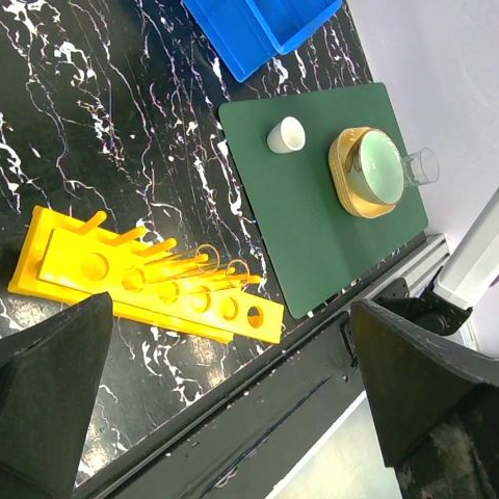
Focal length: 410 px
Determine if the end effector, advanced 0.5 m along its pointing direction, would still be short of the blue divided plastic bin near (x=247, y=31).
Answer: nope
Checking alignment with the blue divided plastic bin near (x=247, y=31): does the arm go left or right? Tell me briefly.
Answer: Right!
